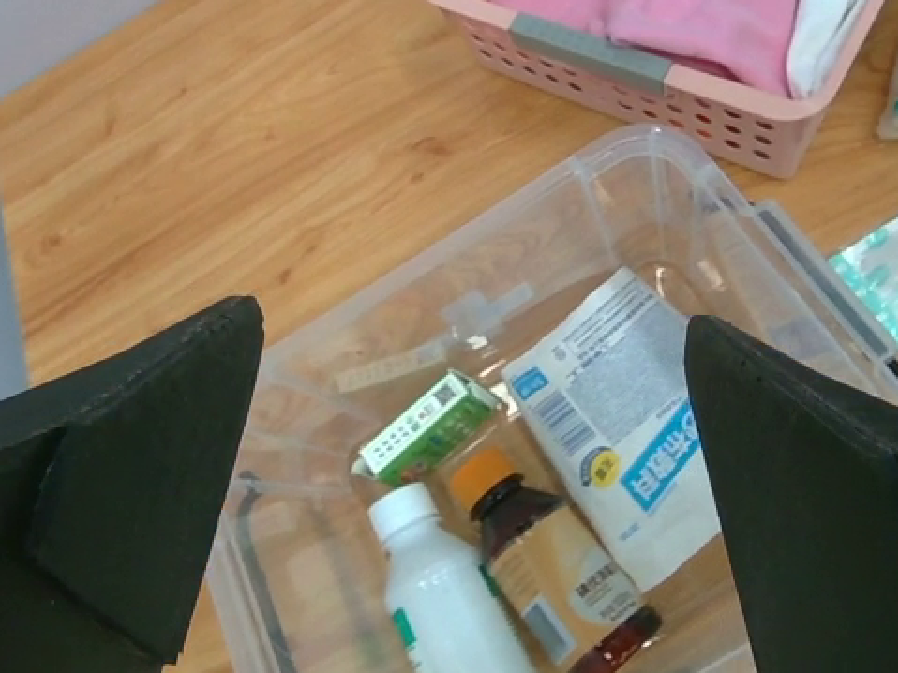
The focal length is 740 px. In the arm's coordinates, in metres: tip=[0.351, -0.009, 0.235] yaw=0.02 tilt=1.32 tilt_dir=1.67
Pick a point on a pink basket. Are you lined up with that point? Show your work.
Pink basket: at (737, 107)
Spot straight below the gripper: (605, 459)
Error right in the picture ~ 0.070 m
Error up in the picture ~ 0.129 m
Picture right, in the arm's axes = (cos(yaw), sin(yaw)) = (cos(0.02), sin(0.02)) = (1.000, 0.020)
Picture up, in the arm's axes = (-sin(yaw), cos(yaw)) = (-0.020, 1.000)
Move = error right * picture right + error up * picture up = 0.070 * (1.000, 0.020) + 0.129 * (-0.020, 1.000) = (0.067, 0.130) m
Target = tip + move = (0.351, -0.009) + (0.067, 0.130) = (0.418, 0.121) m
Length of the move = sqrt(0.067**2 + 0.130**2) = 0.146 m
Lined up (within 0.02 m)? 0.146 >= 0.02, so no
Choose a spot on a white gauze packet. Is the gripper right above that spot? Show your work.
White gauze packet: at (600, 394)
Spot straight below the gripper: (605, 459)
Error right in the picture ~ -0.001 m
Error up in the picture ~ 0.029 m
Picture right, in the arm's axes = (cos(yaw), sin(yaw)) = (cos(0.02), sin(0.02)) = (1.000, 0.020)
Picture up, in the arm's axes = (-sin(yaw), cos(yaw)) = (-0.020, 1.000)
Move = error right * picture right + error up * picture up = -0.001 * (1.000, 0.020) + 0.029 * (-0.020, 1.000) = (-0.002, 0.029) m
Target = tip + move = (0.351, -0.009) + (-0.002, 0.029) = (0.349, 0.020) m
Length of the move = sqrt((-0.002)**2 + 0.029**2) = 0.029 m
Lined up (within 0.02 m)? 0.029 >= 0.02, so no
